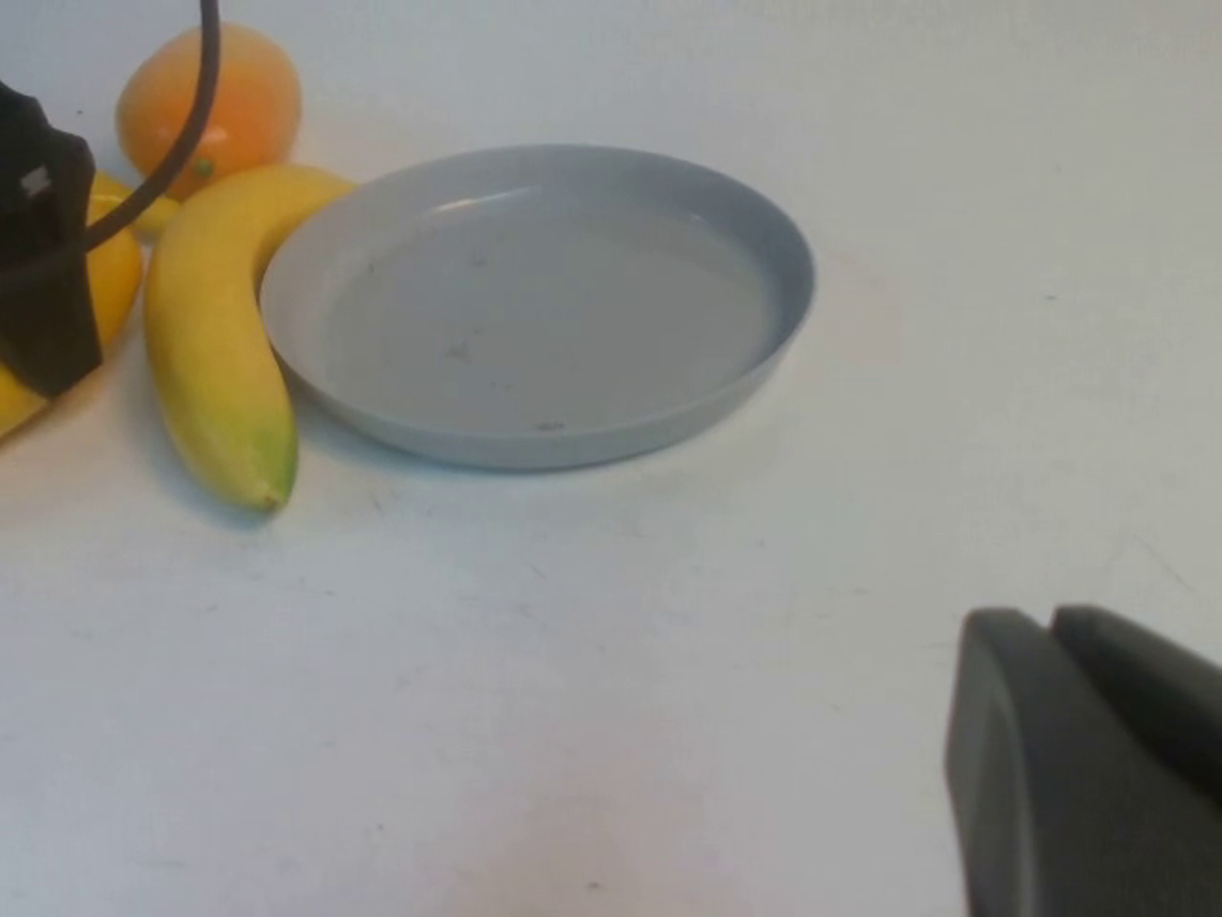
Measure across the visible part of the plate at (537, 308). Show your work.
True size ≈ 16.5 cm
Edge pixels: (262, 308), (808, 308)
Size in pixels = 808 - 262 = 546 px
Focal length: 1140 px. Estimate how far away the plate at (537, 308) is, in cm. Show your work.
Distance from the camera = focal length · true size / size in pixels = 1140 · 16.5 / 546 = 34.5 cm
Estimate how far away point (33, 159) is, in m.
0.307
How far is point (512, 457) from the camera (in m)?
0.310
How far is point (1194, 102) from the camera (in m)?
0.499
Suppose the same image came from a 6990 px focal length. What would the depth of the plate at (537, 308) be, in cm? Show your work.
Distance from the camera = focal length · true size / size in pixels = 6990 · 16.5 / 546 = 211.2 cm
